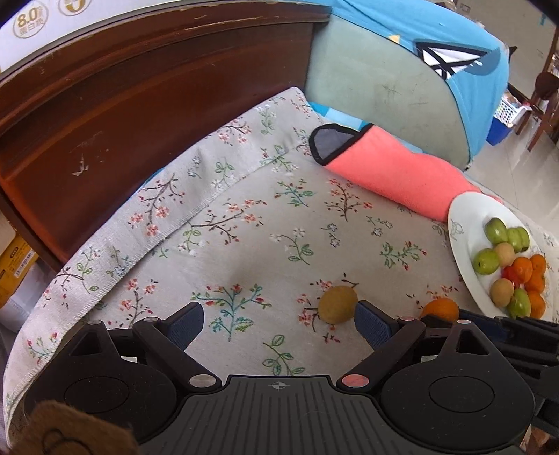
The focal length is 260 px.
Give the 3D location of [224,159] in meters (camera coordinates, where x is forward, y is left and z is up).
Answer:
(0.264, 0.059, 0.088)

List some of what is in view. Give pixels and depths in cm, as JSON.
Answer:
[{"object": "orange", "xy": [441, 310], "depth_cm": 16.7}]

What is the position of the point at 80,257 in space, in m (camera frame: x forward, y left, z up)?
(0.165, 0.161, -0.012)

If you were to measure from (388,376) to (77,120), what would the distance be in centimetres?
23.0

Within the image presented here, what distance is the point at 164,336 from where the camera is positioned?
8.3 centimetres

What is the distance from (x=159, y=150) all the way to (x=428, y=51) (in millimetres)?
380

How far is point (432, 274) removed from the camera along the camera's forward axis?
0.714 ft

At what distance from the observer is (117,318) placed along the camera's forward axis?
0.173 meters

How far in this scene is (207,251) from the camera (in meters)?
0.215

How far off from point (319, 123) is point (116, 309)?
351mm

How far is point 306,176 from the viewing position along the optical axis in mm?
283

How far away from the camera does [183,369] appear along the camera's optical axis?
0.216ft

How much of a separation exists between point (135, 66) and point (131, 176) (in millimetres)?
101

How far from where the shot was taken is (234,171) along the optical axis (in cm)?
27.2

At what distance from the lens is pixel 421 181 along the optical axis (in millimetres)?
263

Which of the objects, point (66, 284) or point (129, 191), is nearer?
point (66, 284)

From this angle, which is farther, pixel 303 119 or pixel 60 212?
pixel 303 119
